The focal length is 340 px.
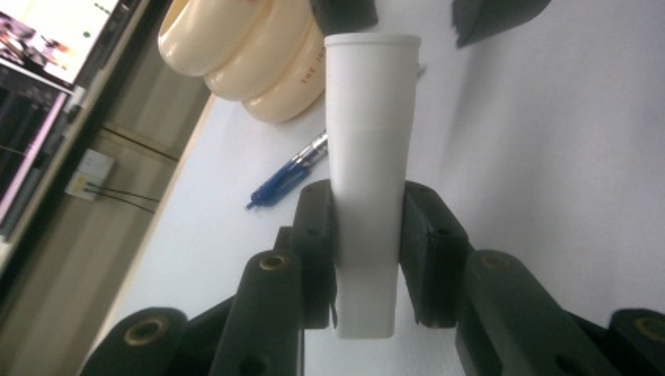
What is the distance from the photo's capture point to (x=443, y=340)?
12.1 centimetres

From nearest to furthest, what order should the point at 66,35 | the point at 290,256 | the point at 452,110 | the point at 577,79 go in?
1. the point at 290,256
2. the point at 577,79
3. the point at 452,110
4. the point at 66,35

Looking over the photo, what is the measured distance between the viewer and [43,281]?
1.16 meters

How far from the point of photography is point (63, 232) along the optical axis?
1.18 meters

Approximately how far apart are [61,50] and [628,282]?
1960 mm

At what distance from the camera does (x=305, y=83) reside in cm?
22.3

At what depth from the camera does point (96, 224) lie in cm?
123.2

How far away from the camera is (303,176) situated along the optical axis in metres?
0.21

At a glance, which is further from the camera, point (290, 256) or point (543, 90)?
point (543, 90)

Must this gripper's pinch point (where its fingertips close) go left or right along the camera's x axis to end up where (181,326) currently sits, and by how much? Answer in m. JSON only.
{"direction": "left", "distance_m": 0.036}

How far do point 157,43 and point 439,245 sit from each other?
158.8 cm

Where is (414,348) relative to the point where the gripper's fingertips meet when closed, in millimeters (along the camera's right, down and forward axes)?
(21, 54, 14)

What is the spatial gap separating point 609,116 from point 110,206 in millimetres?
1466

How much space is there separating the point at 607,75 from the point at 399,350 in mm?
124

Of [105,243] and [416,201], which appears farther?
[105,243]

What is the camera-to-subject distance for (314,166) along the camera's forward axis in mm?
216

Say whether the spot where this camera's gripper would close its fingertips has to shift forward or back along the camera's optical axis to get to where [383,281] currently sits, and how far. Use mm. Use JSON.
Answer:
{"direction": "back", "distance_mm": 20}

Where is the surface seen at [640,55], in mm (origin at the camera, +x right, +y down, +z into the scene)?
(103, -44, 113)

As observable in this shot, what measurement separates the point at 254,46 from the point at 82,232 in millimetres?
1339

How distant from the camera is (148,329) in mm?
57

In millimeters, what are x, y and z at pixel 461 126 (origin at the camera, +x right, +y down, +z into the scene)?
(58, -27, 151)

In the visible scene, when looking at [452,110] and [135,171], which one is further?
[135,171]

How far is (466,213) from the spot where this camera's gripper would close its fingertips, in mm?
47

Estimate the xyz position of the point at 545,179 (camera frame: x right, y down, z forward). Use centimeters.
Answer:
(7.5, -0.3, 11.8)

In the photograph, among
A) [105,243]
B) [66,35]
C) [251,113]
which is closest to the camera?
[251,113]

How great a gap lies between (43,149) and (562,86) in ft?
6.20

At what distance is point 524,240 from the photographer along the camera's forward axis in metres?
0.12
